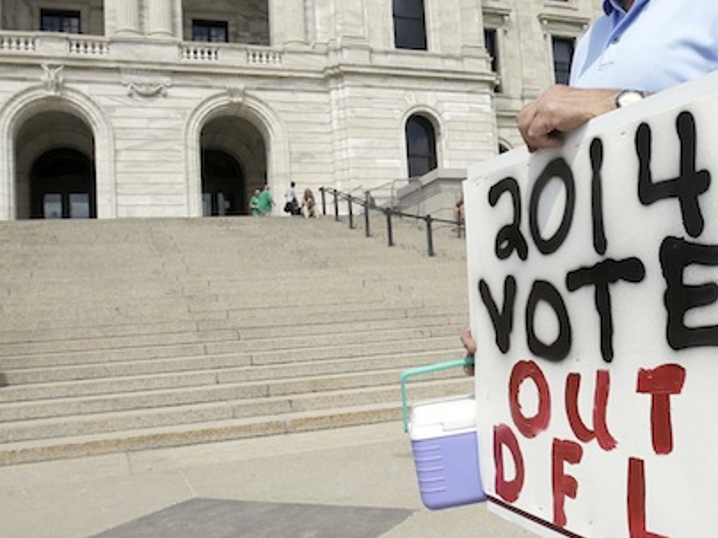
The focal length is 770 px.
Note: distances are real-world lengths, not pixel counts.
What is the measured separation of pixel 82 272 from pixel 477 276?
12598mm

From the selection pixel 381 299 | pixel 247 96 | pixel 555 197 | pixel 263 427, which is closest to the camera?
pixel 555 197

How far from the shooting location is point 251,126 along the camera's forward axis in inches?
1121

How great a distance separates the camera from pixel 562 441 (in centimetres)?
171

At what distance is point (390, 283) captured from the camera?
538 inches

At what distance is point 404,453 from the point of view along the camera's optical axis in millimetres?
6324

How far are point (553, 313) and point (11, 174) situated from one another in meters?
24.0

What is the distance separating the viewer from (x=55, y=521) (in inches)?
194

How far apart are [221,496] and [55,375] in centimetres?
420

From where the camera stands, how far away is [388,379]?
30.3 ft

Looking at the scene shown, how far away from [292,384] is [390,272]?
20.0 ft

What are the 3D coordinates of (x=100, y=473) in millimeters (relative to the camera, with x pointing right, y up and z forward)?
(-2102, -1640, 6334)

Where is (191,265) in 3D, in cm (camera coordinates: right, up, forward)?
(-316, 8, 1440)

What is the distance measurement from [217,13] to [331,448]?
27142 mm

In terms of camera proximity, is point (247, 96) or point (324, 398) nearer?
point (324, 398)

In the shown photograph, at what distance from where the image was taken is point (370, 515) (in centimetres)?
460

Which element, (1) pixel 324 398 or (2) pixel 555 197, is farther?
(1) pixel 324 398

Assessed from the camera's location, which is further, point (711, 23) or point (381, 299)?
point (381, 299)

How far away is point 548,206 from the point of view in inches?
66.6

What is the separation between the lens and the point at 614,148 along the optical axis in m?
1.51

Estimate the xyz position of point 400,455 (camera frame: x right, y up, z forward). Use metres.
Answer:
(0.31, -1.44, 6.28)

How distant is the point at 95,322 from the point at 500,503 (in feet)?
30.6

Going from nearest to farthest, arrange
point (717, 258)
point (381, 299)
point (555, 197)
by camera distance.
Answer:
point (717, 258) → point (555, 197) → point (381, 299)
